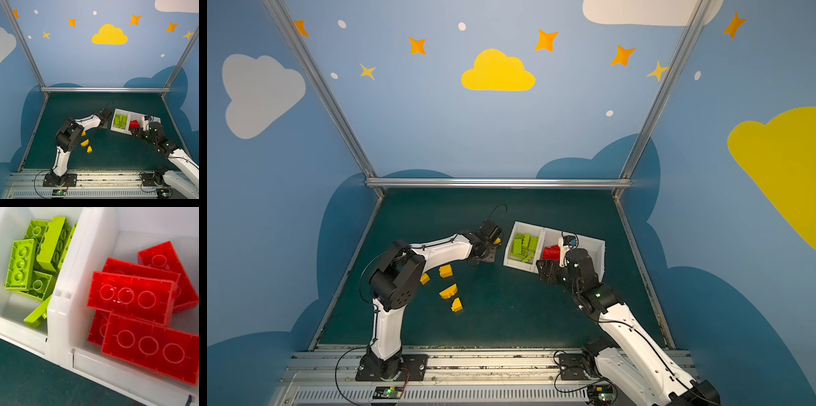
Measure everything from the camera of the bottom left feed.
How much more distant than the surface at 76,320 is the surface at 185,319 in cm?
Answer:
4.6
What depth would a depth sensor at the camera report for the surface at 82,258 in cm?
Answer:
19.9
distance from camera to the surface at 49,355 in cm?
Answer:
21.8
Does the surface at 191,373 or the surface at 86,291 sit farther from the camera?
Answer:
surface at 86,291
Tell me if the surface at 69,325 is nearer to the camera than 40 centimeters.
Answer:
Yes.
